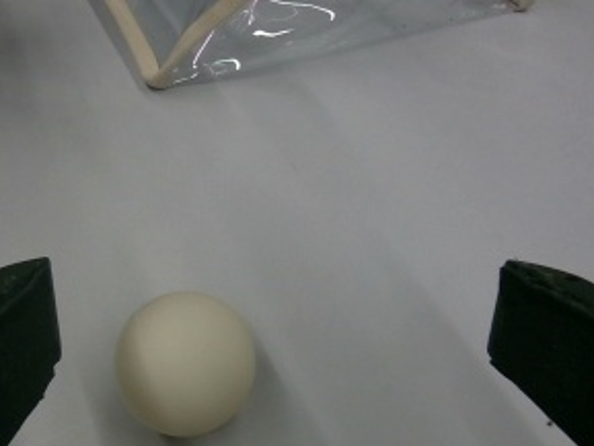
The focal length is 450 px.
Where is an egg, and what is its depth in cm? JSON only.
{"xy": [186, 362], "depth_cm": 11.4}
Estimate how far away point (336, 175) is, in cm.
19.5
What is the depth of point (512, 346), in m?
0.085
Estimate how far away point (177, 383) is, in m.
0.114
